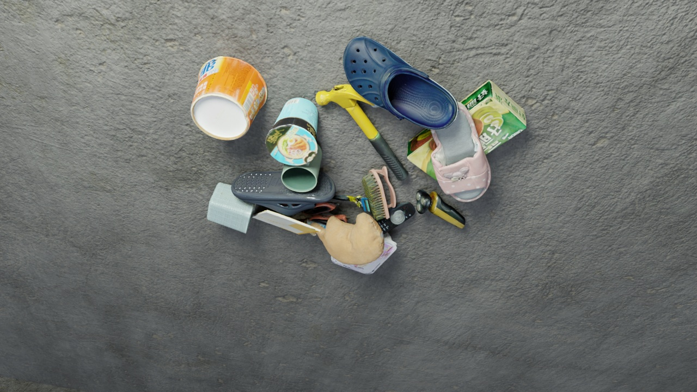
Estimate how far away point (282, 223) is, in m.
1.313
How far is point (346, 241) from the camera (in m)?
1.258
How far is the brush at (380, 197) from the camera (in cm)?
124.0
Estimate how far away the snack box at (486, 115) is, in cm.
107.7
